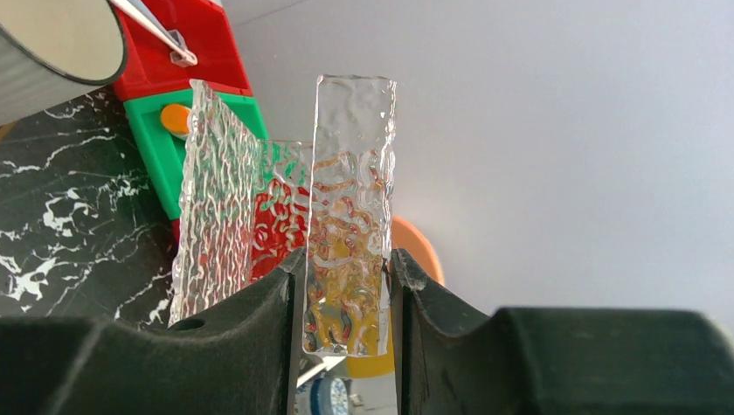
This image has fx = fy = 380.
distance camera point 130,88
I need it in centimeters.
35.6 cm
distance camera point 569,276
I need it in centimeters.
67.9 cm
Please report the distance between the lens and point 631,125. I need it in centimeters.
59.5 cm
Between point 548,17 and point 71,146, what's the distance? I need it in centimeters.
62.8 cm
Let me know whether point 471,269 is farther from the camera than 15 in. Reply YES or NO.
YES
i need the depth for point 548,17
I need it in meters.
0.569 m
